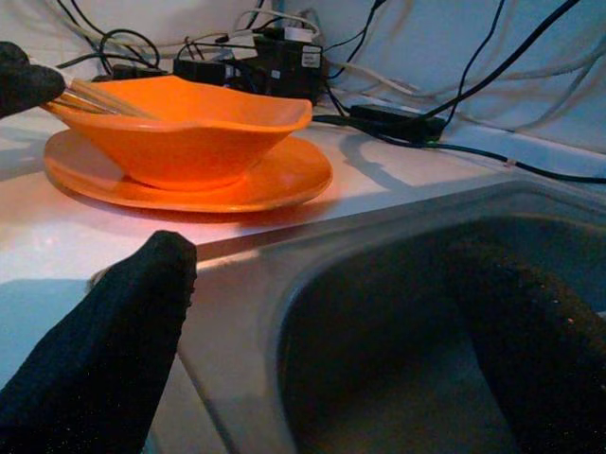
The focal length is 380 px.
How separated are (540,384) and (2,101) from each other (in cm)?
26.9

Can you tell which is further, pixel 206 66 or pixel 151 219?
pixel 206 66

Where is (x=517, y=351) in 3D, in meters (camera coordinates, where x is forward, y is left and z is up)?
(0.074, -0.042, -0.026)

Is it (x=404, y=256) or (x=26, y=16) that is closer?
(x=404, y=256)

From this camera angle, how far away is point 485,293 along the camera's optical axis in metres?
0.082

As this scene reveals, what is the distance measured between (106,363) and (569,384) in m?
0.076

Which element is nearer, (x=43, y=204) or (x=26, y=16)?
(x=43, y=204)

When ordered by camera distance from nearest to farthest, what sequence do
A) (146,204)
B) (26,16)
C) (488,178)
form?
(146,204) → (488,178) → (26,16)

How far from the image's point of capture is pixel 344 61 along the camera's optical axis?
0.668 meters

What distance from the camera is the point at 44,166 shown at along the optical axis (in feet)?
0.994

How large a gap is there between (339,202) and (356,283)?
0.272ft

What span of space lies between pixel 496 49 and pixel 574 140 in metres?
0.138

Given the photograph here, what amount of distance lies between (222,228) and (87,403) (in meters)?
0.187

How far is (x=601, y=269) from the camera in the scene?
0.316 meters

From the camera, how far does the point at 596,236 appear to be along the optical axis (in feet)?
1.043

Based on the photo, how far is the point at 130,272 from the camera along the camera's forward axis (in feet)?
0.245

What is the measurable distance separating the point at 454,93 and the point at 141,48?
1.771 feet

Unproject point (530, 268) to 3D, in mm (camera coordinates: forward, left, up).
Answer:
(77, -46, -10)

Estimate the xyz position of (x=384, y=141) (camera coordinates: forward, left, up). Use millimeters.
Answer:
(506, -108, 104)

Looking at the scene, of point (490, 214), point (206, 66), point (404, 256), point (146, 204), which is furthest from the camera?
point (206, 66)

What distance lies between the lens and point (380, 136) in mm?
515

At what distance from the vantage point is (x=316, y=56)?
664 mm

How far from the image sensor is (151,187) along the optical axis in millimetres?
263
